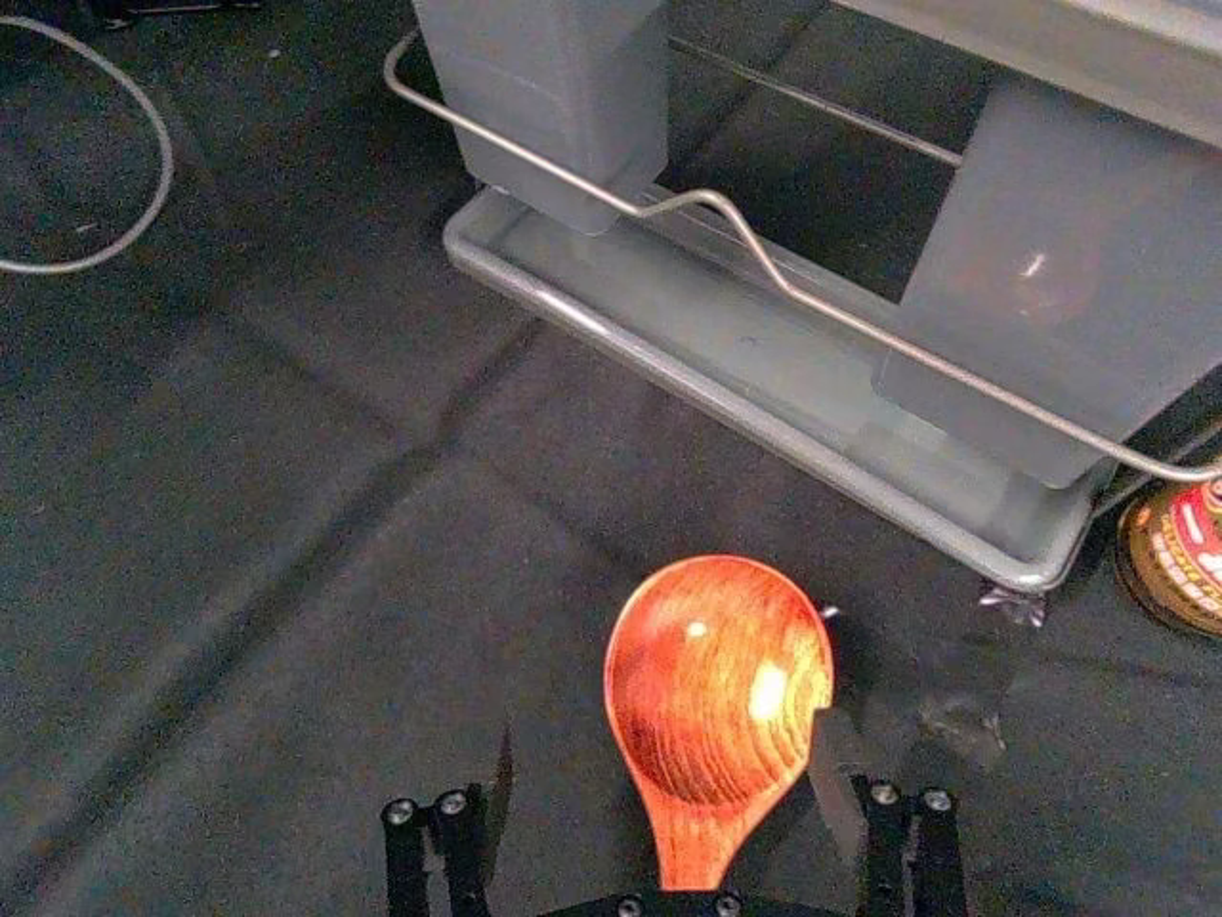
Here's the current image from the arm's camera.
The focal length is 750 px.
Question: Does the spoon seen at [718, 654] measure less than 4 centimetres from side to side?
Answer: No.

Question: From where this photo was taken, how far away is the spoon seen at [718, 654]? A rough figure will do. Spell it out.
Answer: Twenty-one centimetres.

